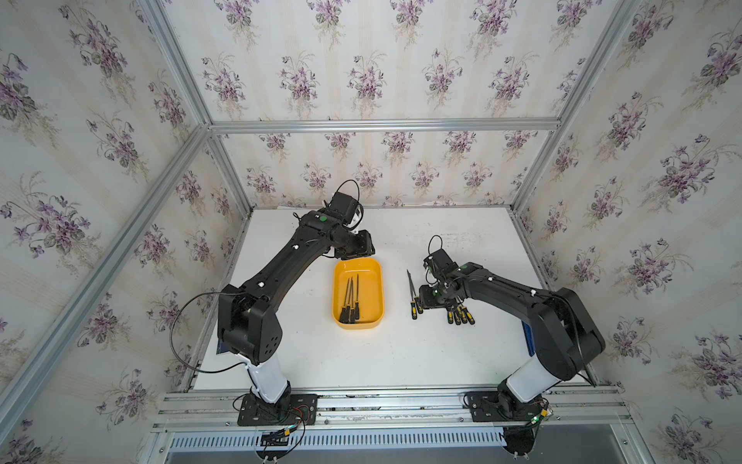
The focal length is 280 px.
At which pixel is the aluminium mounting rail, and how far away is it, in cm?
(428, 408), 76.4 cm
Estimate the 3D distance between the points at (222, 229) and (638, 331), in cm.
134.5
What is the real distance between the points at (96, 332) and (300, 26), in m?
0.883
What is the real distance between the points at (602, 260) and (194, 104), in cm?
132.8
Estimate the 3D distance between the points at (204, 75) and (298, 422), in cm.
101.6
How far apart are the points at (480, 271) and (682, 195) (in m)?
0.473
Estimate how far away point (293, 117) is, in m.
0.964
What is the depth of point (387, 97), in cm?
92.1
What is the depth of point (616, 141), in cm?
78.8
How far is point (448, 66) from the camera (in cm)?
86.1
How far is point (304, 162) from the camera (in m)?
1.105
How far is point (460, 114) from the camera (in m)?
0.972
